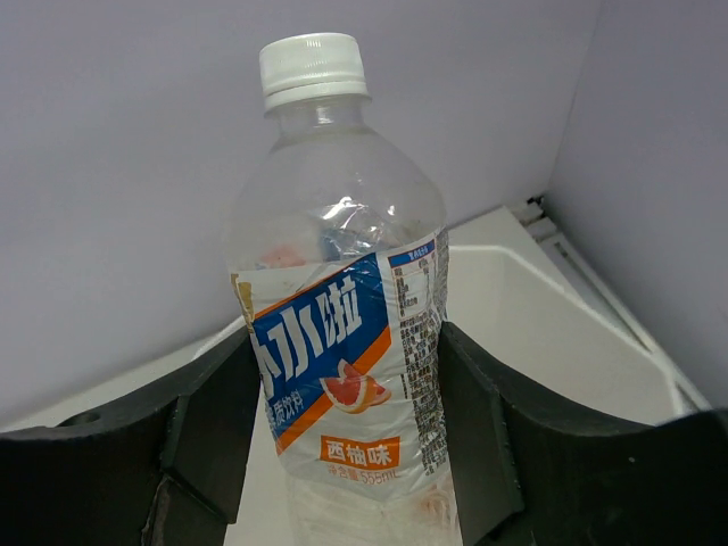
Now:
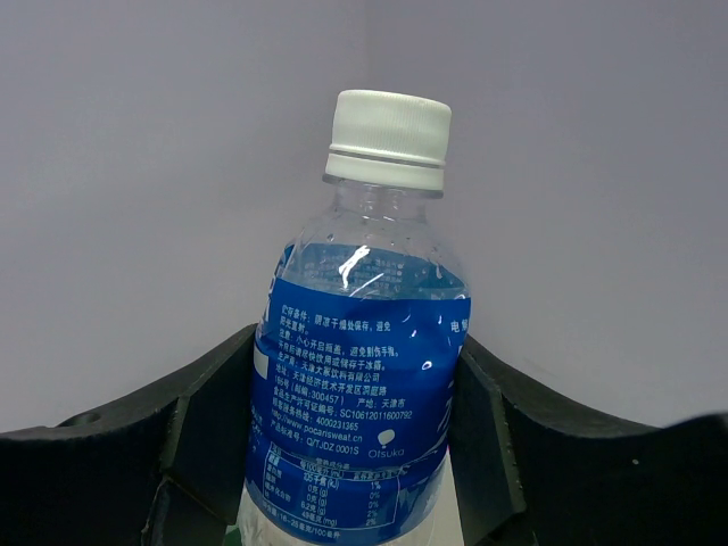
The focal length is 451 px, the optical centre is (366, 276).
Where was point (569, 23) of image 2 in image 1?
out of view
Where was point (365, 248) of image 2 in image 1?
moved
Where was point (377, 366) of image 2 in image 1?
moved
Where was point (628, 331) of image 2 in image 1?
out of view
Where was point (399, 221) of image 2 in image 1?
moved
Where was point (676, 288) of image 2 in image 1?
out of view
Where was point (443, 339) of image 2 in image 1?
moved
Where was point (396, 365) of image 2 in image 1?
moved
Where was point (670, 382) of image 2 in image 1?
out of view
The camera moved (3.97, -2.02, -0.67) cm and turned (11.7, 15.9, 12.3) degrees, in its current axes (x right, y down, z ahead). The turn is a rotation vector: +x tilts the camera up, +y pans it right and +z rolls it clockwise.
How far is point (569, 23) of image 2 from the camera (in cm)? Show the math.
Same point in image 1: out of view, so can't triangulate
Estimated depth ≈ 26.9 cm
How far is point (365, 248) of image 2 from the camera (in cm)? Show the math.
Same point in image 1: it moved, so can't triangulate
Estimated depth ≈ 11.0 cm
